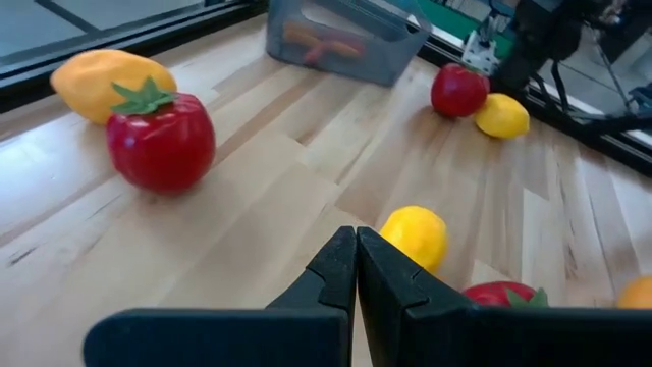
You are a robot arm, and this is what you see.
what depth is the yellow-orange oval fruit at column 98, row 67 at
[inches] Answer in JSON.
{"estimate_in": 8.7}
To grasp the red fruit at column 460, row 87, what opening width is needed, in inches? Answer in JSON.
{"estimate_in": 2.5}
Where along the depth axis is the yellow fruit at column 413, row 229, counting from the camera, in inches? Answer in JSON.
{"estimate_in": 8.7}
In this picture, how far from the camera is the red fruit at column 460, row 87, in inches? Answer in JSON.
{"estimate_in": 15.5}
At what distance from the camera does the grey bin appear, in inches? Answer in JSON.
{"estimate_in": 15.0}
distance the grey bin at column 354, row 39 and the red fruit at column 460, row 87
[inches] Answer in JSON.
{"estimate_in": 5.5}
